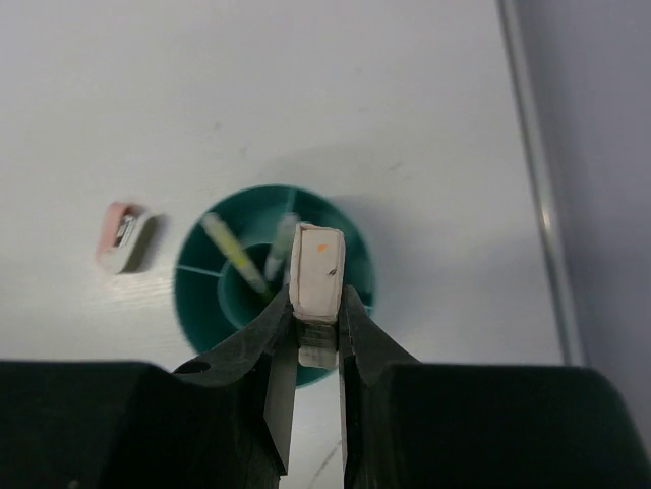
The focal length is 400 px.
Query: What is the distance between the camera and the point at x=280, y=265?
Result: 0.259 metres
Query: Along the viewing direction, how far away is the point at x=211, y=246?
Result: 0.310 metres
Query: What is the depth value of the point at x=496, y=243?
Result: 0.373 metres
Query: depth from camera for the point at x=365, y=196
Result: 0.381 metres
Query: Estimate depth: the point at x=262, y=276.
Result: 0.284 metres
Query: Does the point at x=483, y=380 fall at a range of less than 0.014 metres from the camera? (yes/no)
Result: no
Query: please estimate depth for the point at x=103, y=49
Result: 0.400 metres
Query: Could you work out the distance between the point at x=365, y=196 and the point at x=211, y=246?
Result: 0.151 metres
